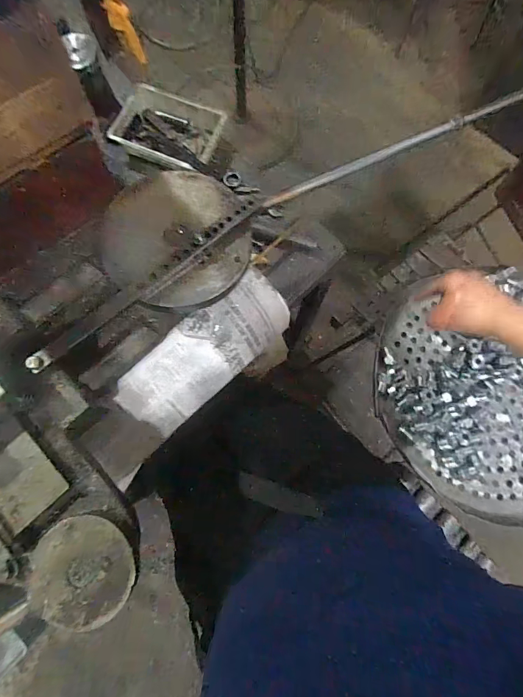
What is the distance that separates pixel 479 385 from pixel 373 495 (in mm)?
241

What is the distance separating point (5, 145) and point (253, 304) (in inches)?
14.10

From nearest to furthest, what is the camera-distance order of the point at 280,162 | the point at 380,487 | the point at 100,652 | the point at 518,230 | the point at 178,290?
the point at 178,290, the point at 380,487, the point at 518,230, the point at 100,652, the point at 280,162

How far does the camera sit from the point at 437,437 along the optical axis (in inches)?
21.78

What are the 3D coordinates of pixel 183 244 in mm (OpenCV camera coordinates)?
(-98, -132, 470)

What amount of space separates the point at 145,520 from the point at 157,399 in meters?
0.880

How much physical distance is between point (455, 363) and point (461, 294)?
0.667 feet

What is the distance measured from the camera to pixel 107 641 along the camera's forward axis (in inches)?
45.26

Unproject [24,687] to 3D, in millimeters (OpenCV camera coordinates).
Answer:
(-692, 991, 1085)

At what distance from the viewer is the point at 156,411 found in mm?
555

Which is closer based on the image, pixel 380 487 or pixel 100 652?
pixel 380 487

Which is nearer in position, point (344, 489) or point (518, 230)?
point (344, 489)

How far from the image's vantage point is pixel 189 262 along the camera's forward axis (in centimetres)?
46.4

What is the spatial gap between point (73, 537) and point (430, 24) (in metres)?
1.828

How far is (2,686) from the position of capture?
1.076m

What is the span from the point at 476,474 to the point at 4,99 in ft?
2.508

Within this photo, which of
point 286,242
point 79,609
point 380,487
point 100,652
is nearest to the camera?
point 79,609

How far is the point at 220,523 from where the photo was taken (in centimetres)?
57.0

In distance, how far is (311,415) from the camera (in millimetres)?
653

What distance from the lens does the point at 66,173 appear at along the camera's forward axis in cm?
53.9

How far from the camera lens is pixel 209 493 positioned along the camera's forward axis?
0.605 meters

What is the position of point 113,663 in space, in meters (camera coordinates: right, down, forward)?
(-0.451, 0.963, 1.134)
